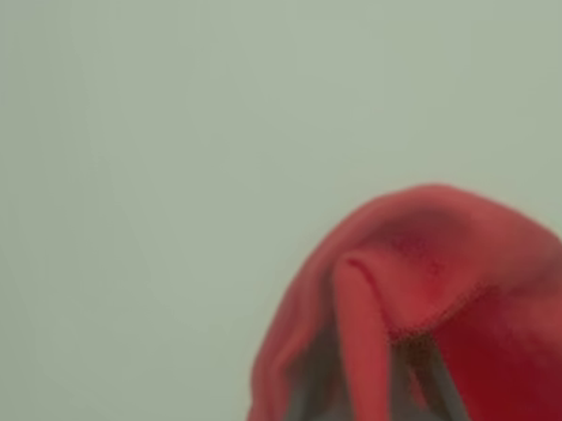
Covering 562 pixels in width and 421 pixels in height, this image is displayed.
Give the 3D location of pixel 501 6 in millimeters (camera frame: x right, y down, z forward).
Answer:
(210, -195, 624)

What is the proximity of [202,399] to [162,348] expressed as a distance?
5.8 cm

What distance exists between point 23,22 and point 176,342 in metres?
0.258

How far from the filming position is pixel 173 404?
0.554 m

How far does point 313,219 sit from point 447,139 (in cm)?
15.2

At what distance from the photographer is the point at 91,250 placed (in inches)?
20.56

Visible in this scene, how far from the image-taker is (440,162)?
61.8 centimetres

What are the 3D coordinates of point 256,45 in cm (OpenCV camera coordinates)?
(-1.6, -13.0, 54.9)

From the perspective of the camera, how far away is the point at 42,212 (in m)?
0.508

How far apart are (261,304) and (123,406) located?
0.137 m

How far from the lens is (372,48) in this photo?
58.3 centimetres

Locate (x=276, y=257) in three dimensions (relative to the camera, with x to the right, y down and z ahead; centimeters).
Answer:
(-0.1, 4.0, 57.2)

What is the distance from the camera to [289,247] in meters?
0.574

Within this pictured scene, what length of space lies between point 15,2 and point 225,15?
145 millimetres

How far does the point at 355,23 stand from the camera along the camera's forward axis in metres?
0.575

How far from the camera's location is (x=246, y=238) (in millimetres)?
562

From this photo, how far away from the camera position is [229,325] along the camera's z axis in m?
0.564
